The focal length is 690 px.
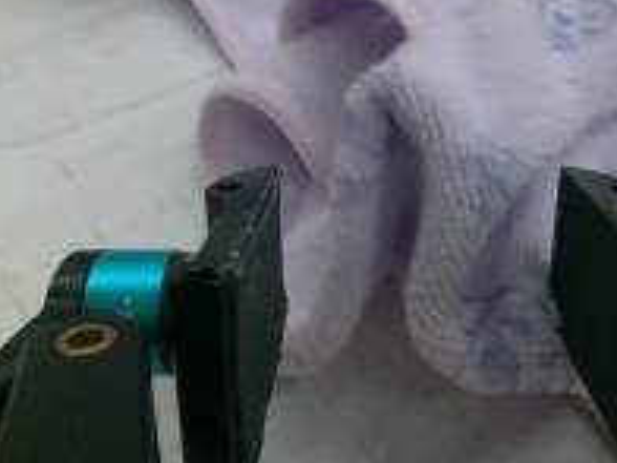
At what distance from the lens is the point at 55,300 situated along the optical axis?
81 millimetres

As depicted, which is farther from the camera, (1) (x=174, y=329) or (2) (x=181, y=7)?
(2) (x=181, y=7)

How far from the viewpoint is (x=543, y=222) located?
11.0cm

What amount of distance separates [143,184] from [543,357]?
98mm

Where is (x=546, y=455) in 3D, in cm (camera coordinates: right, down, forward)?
(4.5, 4.2, 12.9)

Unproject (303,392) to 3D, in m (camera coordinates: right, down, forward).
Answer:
(-0.001, 0.031, 0.134)

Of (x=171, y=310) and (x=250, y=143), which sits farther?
(x=250, y=143)

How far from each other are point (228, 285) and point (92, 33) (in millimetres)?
138

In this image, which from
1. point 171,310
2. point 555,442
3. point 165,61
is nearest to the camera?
point 171,310

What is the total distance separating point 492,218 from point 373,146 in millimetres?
20

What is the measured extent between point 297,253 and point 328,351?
2.0 cm

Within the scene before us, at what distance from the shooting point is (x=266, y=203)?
0.092m

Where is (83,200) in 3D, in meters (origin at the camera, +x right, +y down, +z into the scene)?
(-0.050, -0.007, 0.156)

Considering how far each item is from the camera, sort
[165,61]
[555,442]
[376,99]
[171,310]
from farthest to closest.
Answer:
[165,61] → [555,442] → [376,99] → [171,310]

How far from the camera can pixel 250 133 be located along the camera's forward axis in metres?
0.135

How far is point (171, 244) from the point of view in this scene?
0.494 feet

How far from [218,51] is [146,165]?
0.142 ft

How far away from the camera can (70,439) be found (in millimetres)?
59

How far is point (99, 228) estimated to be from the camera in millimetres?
151

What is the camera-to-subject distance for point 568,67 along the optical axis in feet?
0.358

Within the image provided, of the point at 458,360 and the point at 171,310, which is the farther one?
the point at 458,360

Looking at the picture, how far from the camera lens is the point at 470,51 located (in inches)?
3.94
